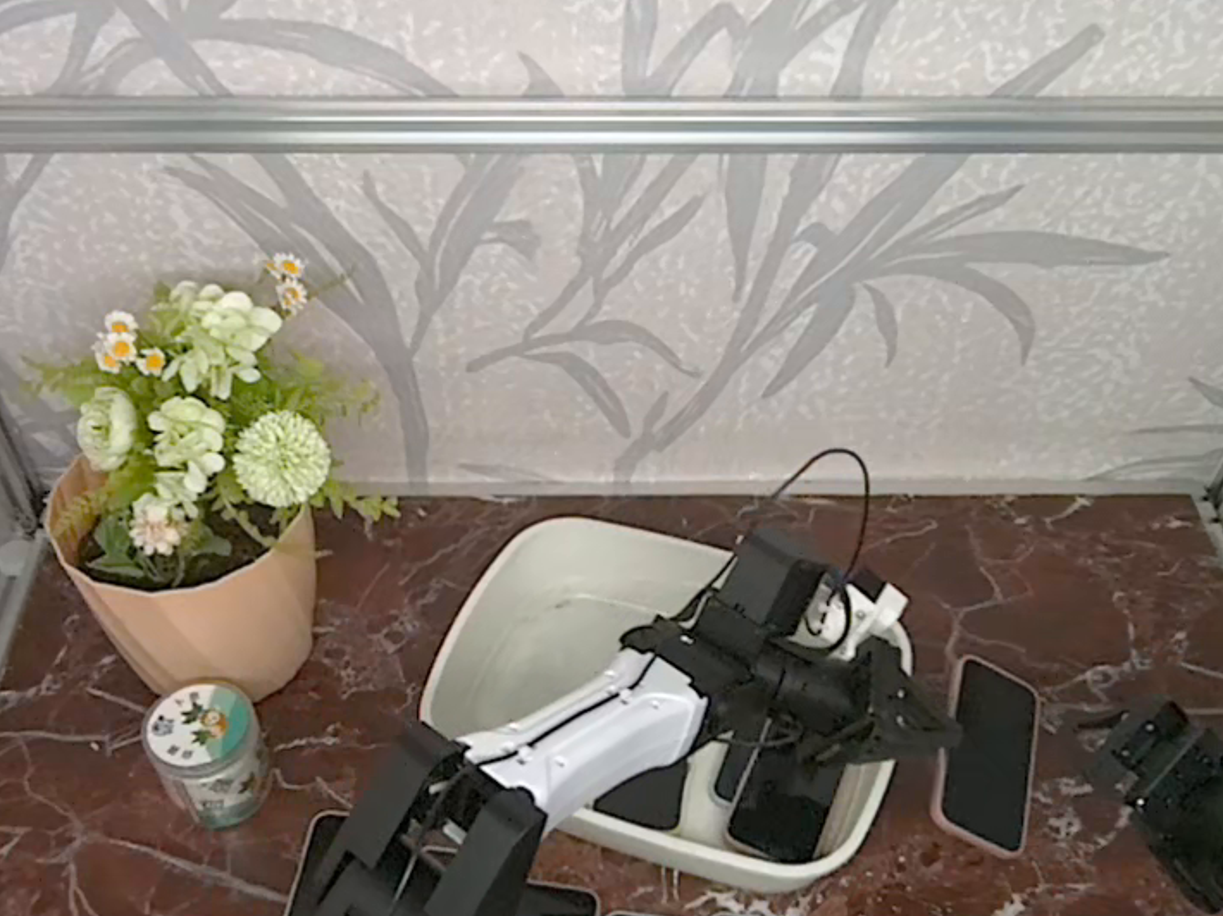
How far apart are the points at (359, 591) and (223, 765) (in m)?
0.26
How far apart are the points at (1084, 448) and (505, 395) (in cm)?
57.1
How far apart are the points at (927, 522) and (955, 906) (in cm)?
40.3
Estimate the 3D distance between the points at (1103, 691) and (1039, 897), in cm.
21.7
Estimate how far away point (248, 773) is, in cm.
97.6
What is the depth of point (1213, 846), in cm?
69.9
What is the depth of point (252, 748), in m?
0.98
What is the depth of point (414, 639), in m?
1.12
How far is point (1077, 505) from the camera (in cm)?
123.4
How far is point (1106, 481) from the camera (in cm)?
127.3
